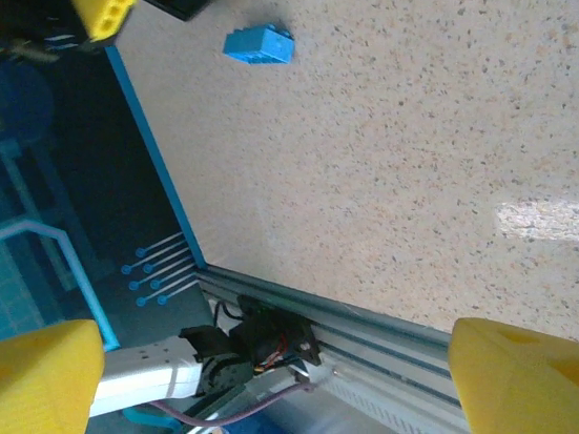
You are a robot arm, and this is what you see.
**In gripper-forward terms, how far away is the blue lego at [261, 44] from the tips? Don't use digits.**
Twenty-eight centimetres.

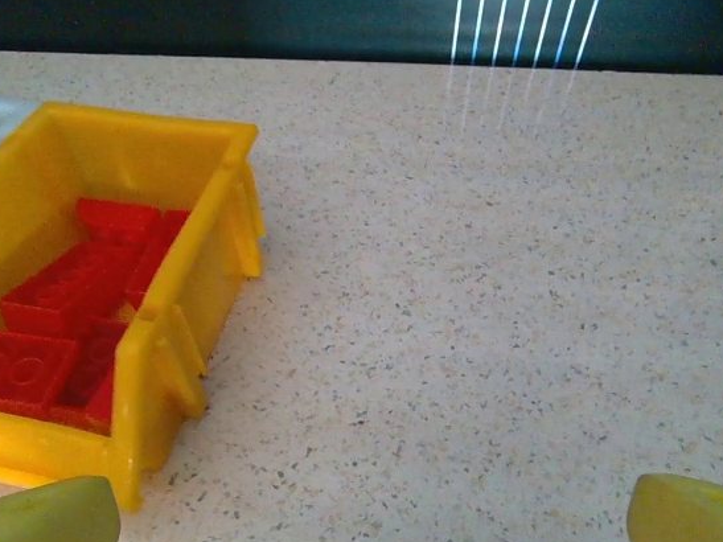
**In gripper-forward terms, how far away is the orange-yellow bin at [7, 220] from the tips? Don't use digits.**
Seventeen centimetres.

